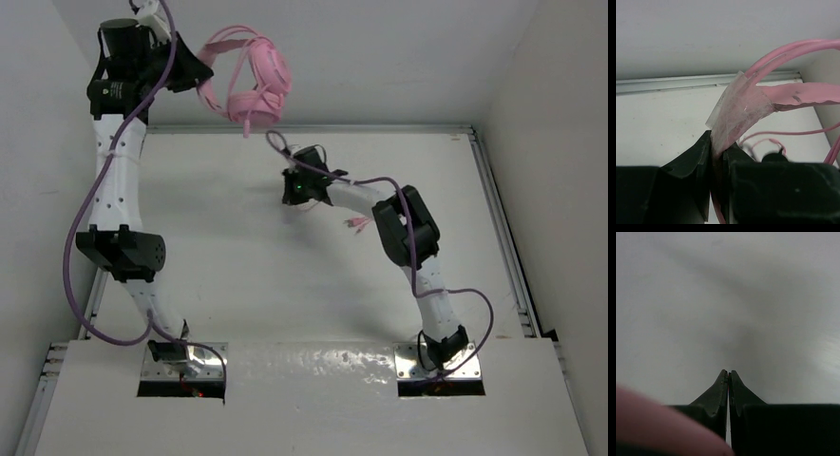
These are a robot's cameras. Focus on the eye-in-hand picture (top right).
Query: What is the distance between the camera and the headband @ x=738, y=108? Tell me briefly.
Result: I'd estimate 11.3cm.
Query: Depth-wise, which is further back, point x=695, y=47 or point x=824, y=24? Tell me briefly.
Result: The farther one is point x=824, y=24.
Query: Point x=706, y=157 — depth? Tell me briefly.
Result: Close to 9.5cm.
